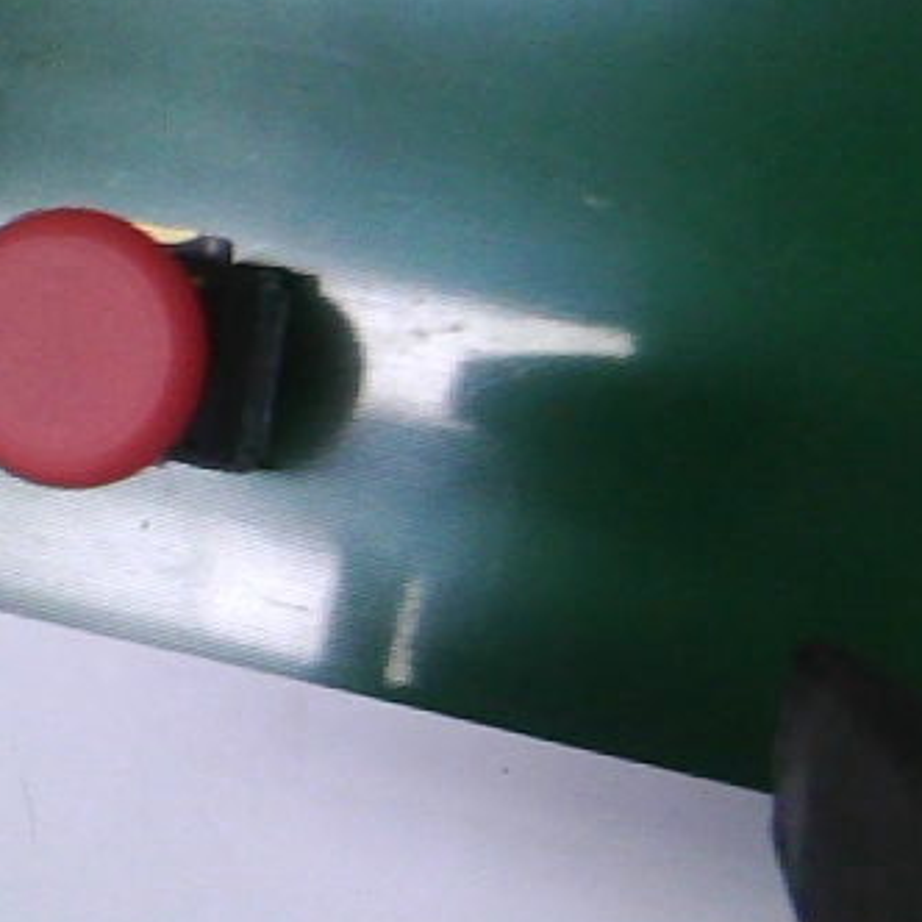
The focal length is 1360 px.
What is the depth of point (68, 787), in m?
0.336
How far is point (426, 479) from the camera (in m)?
0.250
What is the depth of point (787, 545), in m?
0.239
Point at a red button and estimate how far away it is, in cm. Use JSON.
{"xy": [70, 323], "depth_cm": 18.4}
